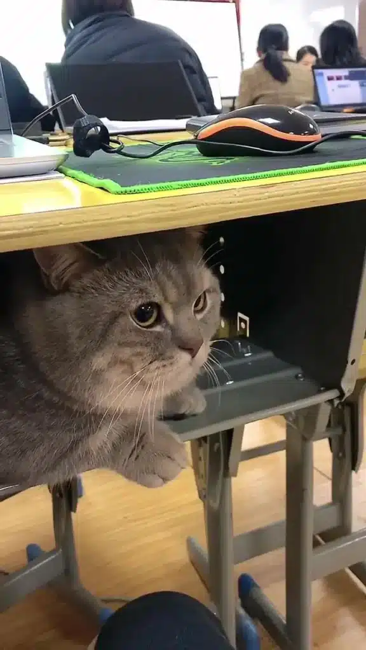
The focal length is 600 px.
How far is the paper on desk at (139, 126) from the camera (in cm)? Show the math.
Edge pixels: (105, 126), (185, 126)
Actual size: about 17.4 cm
Size in the image = 185 - 105 = 80 px
Depth = focal length * actual size / size in the image = 600 * 17.4 / 80 = 130.5 cm
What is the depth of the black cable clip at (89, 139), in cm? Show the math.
Edge pixels: (89, 115), (89, 157)
Actual size: about 5.7 cm
Size in the image = 157 - 115 = 42 px
Depth = focal length * actual size / size in the image = 600 * 5.7 / 42 = 81.4 cm
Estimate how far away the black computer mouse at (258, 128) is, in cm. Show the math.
Edge pixels: (195, 135), (320, 132)
Actual size: about 15.6 cm
Size in the image = sqrt((320 - 195)^2 + (135 - 132)^2) = 125 px
Depth = focal length * actual size / size in the image = 600 * 15.6 / 125 = 74.9 cm
